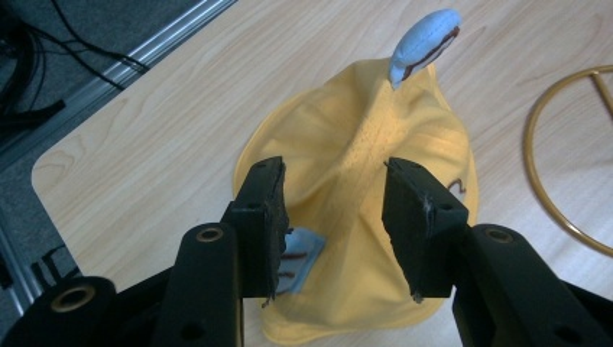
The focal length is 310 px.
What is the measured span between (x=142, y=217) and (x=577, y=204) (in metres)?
0.354

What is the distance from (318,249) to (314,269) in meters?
0.011

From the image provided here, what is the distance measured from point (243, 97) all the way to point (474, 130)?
8.08 inches

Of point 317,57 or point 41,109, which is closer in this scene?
point 317,57

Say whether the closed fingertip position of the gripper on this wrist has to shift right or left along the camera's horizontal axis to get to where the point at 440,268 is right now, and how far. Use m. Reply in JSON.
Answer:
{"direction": "right", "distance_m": 0.024}

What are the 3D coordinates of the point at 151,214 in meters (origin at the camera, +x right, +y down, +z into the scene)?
(-0.137, 0.036, 0.275)

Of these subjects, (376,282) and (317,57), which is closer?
(376,282)

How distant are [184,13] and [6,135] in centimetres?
69.6

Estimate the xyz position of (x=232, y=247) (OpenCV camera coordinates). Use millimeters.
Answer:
(-16, 16, 67)

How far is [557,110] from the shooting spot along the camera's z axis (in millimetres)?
258

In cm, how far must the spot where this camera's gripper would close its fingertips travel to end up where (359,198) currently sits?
4.1

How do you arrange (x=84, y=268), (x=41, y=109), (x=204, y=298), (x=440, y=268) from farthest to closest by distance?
(x=41, y=109) → (x=84, y=268) → (x=440, y=268) → (x=204, y=298)

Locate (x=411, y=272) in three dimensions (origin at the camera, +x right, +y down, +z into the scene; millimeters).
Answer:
(28, 26, 84)

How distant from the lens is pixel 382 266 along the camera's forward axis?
0.557 feet

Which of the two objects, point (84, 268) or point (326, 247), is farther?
point (84, 268)

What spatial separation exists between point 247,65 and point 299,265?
0.216m

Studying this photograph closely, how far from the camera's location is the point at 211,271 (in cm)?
6.1

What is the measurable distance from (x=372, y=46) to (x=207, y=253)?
0.899ft

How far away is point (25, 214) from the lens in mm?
965

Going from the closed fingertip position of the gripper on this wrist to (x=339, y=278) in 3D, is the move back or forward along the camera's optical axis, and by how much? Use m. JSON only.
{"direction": "forward", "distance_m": 0.047}

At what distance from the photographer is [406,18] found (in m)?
0.292

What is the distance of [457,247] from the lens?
2.97 inches

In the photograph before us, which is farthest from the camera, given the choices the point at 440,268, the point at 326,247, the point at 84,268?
the point at 84,268

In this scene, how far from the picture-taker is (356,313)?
17.3cm

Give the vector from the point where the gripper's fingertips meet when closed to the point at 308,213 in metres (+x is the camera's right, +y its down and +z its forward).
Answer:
(-0.009, 0.012, 0.046)

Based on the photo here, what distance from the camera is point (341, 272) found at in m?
0.161

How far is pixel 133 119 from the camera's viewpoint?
301 mm
